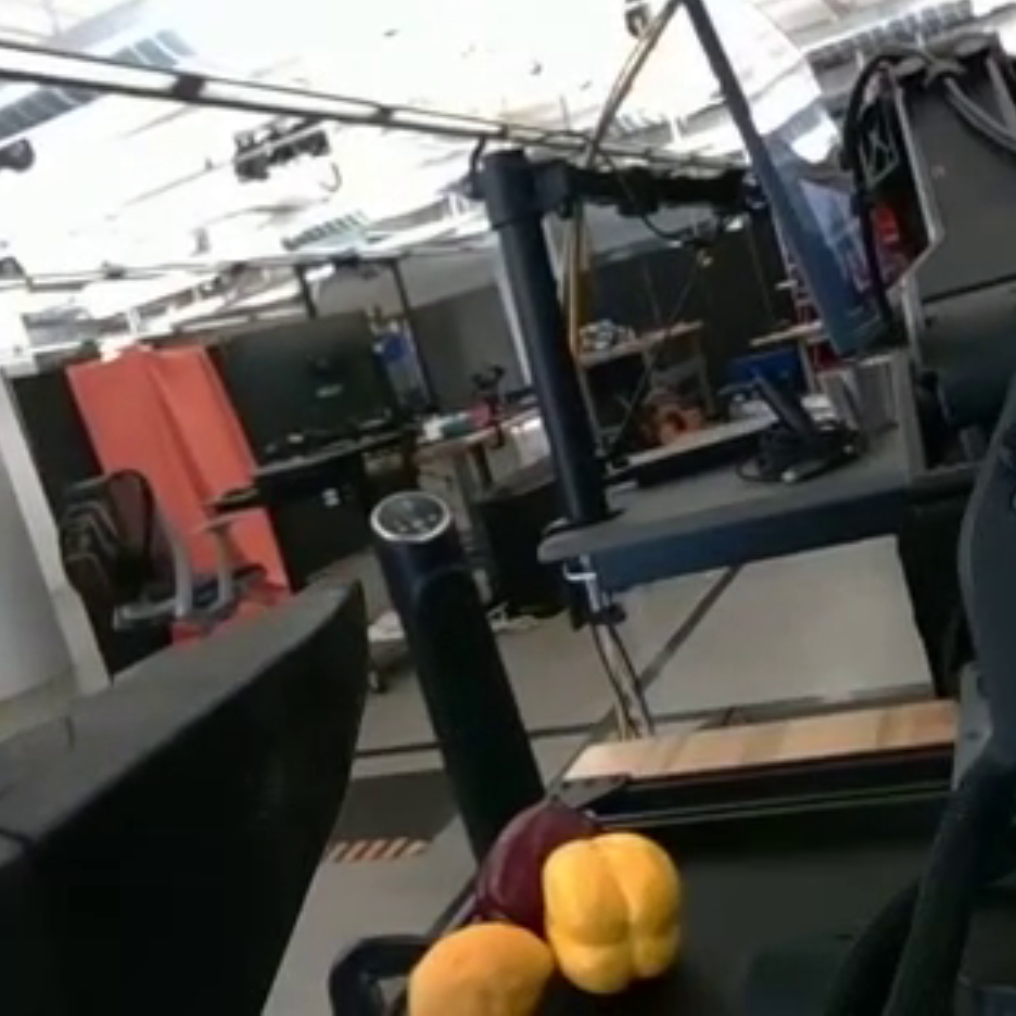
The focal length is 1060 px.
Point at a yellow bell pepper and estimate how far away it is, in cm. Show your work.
Pixel: (610, 874)
Endpoints: (545, 915), (678, 915)
Apparent size = 678 − 545 = 133 px
Real size ≈ 7.1 cm
Depth = focal length × real size / apparent size = 1060 × 7.1 / 133 = 56.6 cm
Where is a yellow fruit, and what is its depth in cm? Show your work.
Pixel: (486, 968)
Endpoints: (415, 968), (551, 968)
Apparent size = 551 − 415 = 136 px
Real size ≈ 7.2 cm
Depth = focal length × real size / apparent size = 1060 × 7.2 / 136 = 56.1 cm
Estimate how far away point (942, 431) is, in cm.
27.4
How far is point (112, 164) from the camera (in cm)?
525.7
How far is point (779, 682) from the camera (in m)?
3.162
